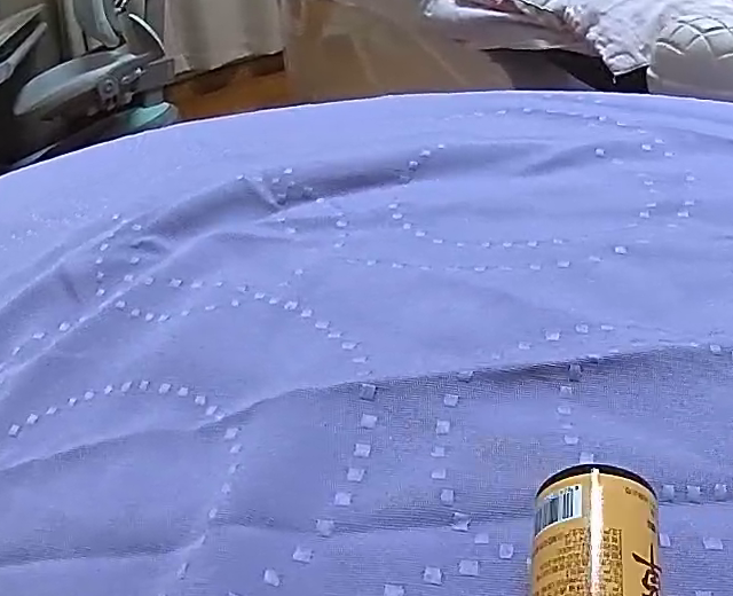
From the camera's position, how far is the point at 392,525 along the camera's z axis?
0.479 ft

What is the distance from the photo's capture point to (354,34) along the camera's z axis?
1.447 m

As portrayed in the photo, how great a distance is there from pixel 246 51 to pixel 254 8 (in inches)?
6.98

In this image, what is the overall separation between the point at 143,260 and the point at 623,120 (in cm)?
21.5

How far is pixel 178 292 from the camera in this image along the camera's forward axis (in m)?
0.241

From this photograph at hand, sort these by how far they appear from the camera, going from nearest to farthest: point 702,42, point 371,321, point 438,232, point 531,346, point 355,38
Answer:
1. point 531,346
2. point 371,321
3. point 438,232
4. point 702,42
5. point 355,38

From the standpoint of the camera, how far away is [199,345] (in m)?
0.214

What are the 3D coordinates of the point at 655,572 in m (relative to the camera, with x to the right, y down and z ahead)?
(0.047, 0.045, 0.103)

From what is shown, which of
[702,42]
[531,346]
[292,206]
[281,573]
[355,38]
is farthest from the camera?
[355,38]

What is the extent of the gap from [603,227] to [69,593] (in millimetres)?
198

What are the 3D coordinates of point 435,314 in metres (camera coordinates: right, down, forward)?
(0.020, 0.005, 0.205)

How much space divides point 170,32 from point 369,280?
2673 millimetres

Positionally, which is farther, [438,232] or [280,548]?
[438,232]

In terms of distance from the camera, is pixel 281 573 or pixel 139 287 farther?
pixel 139 287

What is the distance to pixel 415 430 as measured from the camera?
0.552ft

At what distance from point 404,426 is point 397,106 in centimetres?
22.4

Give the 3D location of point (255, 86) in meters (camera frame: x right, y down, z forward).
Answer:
(-0.467, -0.822, 2.644)

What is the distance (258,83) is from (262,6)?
1.023 ft

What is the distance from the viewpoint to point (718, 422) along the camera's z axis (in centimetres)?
15.3

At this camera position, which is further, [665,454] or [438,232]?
[438,232]

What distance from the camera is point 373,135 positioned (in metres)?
0.323

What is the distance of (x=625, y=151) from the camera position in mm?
281

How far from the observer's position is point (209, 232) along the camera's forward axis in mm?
274
